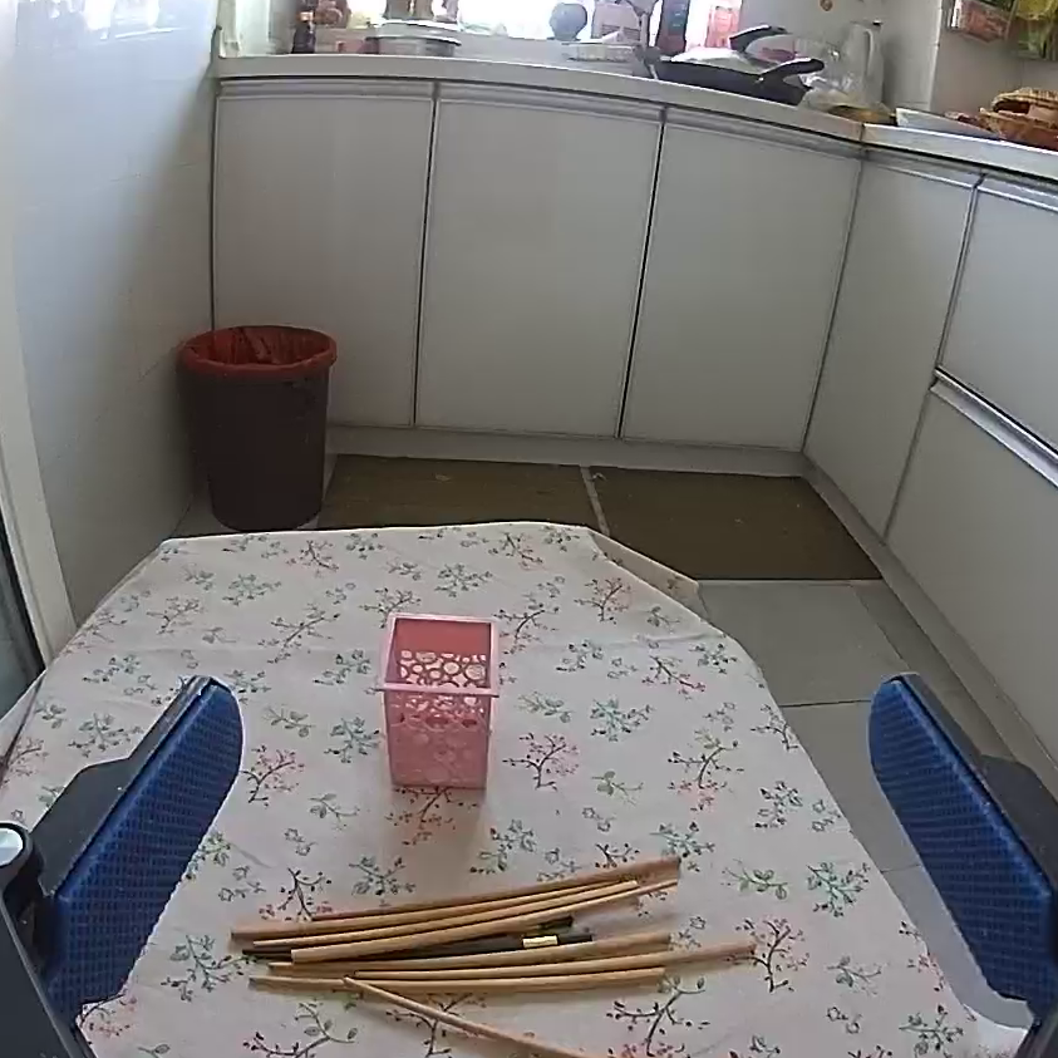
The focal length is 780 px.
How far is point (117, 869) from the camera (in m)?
0.07
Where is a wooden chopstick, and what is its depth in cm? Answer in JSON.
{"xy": [444, 1018], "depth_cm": 33.7}
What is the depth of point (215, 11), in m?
1.06
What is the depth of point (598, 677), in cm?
63.2
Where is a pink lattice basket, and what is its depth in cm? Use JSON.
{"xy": [437, 660], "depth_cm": 51.8}
